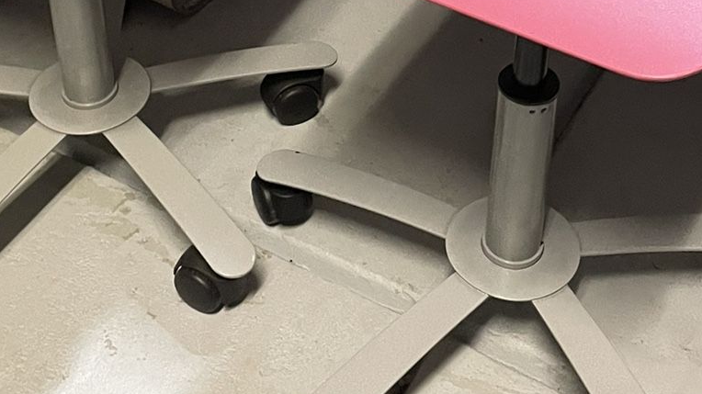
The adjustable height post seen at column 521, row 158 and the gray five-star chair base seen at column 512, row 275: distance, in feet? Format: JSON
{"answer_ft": 0.4}
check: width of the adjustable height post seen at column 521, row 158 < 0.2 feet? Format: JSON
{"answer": true}
